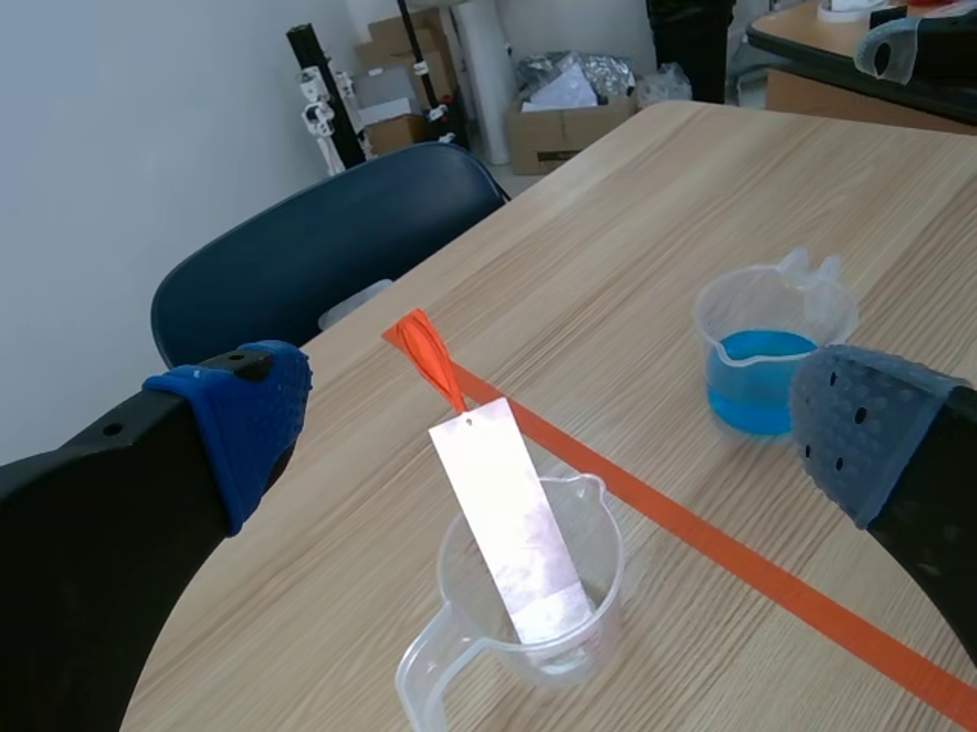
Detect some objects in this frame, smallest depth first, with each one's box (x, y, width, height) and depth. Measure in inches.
- orange tape strip: [455, 363, 522, 369]; 11.3 in
- clear plastic measuring cup: [395, 474, 229, 258]; 11.5 in
- white bookmark: [429, 398, 163, 246]; 12.6 in
- clear plastic measuring cup: [695, 249, 163, 186]; 17.3 in
- dark blue chair: [151, 143, 356, 223]; 27.8 in
- cardboard box: [366, 114, 63, 42]; 88.5 in
- cardboard box: [356, 41, 100, 64]; 90.4 in
- black trash bag: [647, 0, 87, 104]; 91.8 in
- silver plastic bag: [516, 52, 119, 47]; 93.2 in
- cardboard box: [507, 98, 130, 77]; 94.3 in

